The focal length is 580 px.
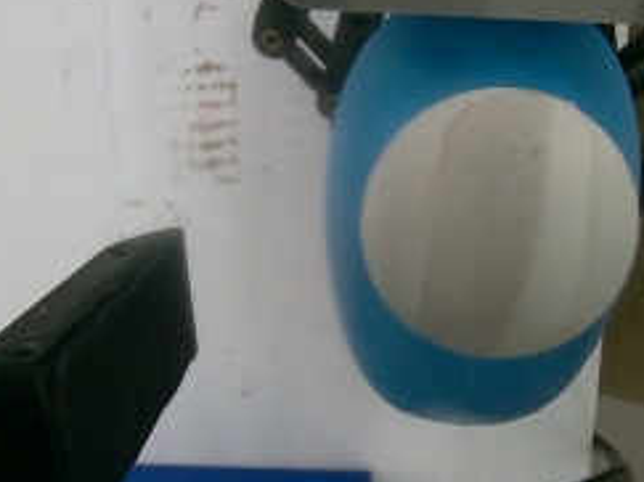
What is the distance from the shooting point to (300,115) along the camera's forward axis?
339mm

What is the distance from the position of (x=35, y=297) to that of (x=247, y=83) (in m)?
0.196

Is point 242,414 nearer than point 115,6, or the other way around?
point 115,6

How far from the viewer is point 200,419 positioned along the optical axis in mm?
389

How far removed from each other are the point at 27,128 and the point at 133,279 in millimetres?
330

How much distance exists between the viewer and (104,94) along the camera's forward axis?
0.355 m

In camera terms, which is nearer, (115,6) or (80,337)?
(80,337)

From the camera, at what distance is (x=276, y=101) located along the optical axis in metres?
0.339

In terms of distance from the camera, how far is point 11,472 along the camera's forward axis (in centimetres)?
6.8

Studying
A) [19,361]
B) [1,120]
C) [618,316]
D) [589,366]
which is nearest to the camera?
[19,361]

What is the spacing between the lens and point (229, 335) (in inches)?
14.69

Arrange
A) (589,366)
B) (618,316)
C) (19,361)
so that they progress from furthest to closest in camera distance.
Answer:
1. (618,316)
2. (589,366)
3. (19,361)

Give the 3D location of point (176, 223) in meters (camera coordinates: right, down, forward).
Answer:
(-0.088, -0.011, 0.364)

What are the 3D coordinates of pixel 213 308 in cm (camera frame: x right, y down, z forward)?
(-6.7, 4.2, 37.1)

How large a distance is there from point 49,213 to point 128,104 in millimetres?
87

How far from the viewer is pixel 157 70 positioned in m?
0.347

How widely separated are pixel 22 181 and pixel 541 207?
36.1cm

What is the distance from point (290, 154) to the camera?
13.55 inches

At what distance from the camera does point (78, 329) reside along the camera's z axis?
7.2cm

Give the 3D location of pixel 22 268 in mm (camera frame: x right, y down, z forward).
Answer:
(-189, 17, 387)

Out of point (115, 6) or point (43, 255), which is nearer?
point (115, 6)

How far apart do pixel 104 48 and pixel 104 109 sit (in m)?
0.036

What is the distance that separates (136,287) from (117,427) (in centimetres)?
1.9
